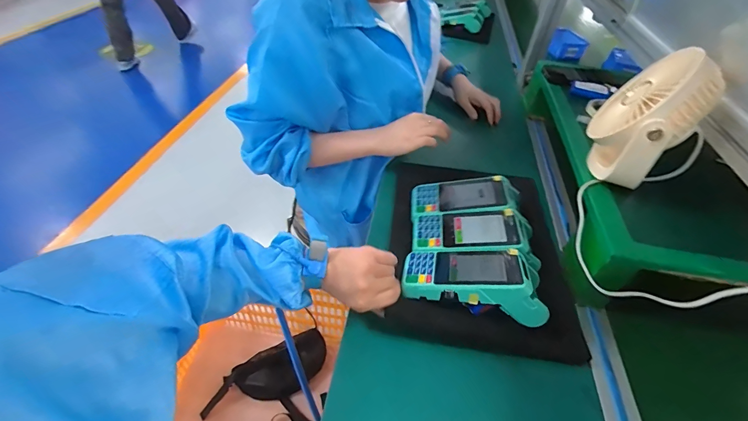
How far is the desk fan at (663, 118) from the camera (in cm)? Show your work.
Opposite edges: (591, 173), (711, 59)
Actual span ≈ 22.0 cm
Apparent span = √((711 - 591)² + (173 - 59)²) = 166 px
Focal length ≈ 360 px
Distance = focal length · actual span / apparent span = 360 · 22.0 / 166 = 47.7 cm
